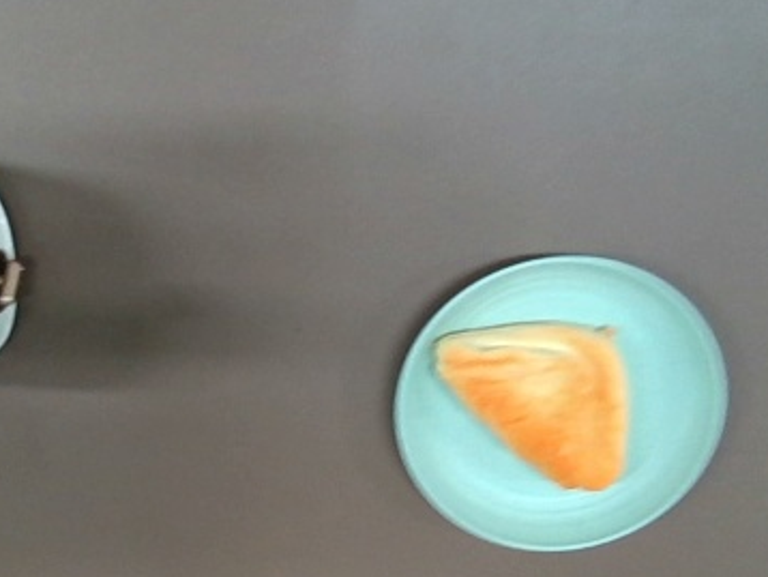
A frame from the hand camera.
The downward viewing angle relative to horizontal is 75°.
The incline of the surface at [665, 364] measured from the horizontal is 8°.
